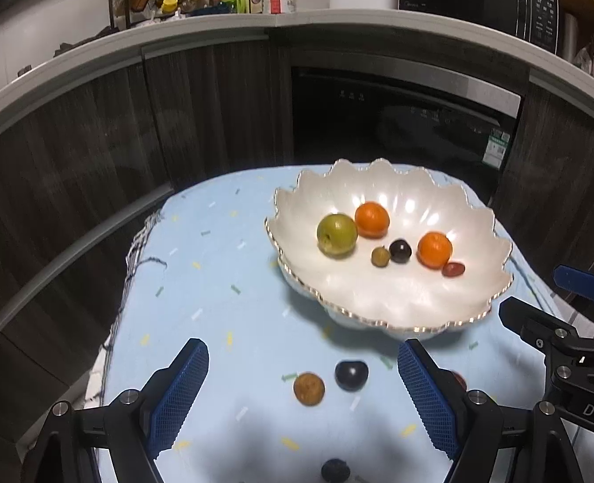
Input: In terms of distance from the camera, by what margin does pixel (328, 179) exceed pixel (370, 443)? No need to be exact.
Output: 209 mm
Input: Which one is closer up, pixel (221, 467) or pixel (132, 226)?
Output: pixel (221, 467)
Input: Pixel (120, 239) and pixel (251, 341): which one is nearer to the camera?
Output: pixel (251, 341)
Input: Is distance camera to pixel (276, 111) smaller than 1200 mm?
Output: yes
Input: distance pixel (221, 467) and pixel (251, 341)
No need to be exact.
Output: 123 mm
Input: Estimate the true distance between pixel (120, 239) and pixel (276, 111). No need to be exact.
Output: 564 mm
